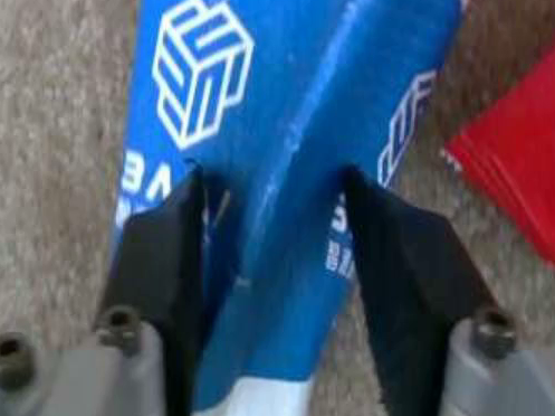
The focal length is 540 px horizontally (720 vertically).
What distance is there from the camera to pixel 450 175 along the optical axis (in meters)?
0.142

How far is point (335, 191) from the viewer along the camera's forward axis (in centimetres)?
12.4

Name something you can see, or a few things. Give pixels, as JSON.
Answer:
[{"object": "blue-white cup", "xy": [274, 105]}]

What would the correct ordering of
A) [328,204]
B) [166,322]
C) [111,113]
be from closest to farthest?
[166,322]
[328,204]
[111,113]

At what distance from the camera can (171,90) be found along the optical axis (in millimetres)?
130

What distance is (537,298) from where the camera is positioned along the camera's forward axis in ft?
0.425

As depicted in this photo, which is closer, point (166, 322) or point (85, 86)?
point (166, 322)

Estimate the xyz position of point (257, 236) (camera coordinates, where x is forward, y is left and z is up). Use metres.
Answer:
(0.116, 0.005, -0.005)

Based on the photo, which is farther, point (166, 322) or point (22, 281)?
point (22, 281)

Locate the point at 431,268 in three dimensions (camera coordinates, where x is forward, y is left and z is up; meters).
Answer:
(0.096, -0.026, -0.008)

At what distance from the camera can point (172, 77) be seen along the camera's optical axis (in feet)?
0.425

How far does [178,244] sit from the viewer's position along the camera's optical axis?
9.9 centimetres

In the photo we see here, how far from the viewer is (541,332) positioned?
0.424 feet

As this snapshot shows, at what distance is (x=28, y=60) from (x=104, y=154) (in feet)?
0.107

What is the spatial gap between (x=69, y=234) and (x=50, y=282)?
0.012m

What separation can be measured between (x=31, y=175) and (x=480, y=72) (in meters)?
0.126

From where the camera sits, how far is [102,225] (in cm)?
14.8
